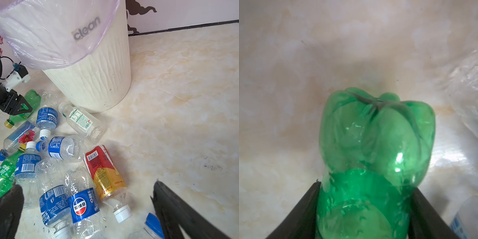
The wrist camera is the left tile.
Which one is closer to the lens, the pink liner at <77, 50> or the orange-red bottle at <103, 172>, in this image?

pink liner

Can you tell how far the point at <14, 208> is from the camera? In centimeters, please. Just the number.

7

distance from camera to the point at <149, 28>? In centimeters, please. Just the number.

55

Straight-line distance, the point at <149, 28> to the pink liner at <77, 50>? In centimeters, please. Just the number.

44

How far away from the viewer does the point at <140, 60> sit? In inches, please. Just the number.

19

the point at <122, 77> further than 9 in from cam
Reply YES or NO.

YES

